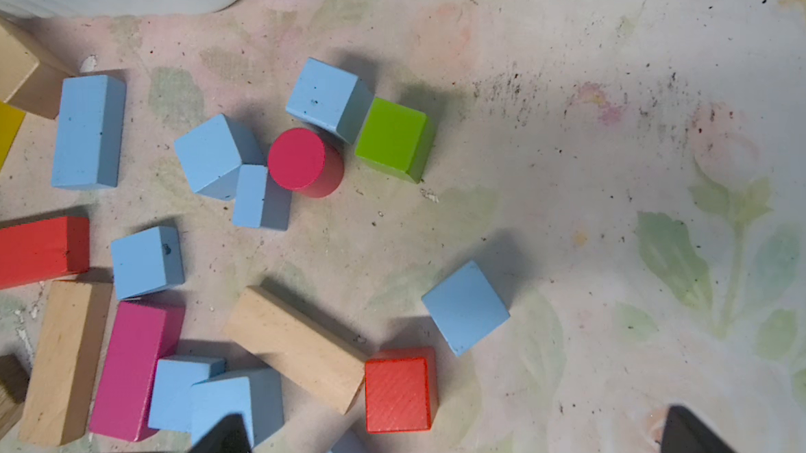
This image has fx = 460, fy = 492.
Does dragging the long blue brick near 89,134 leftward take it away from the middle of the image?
yes
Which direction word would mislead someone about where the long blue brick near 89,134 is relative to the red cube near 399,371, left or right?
right
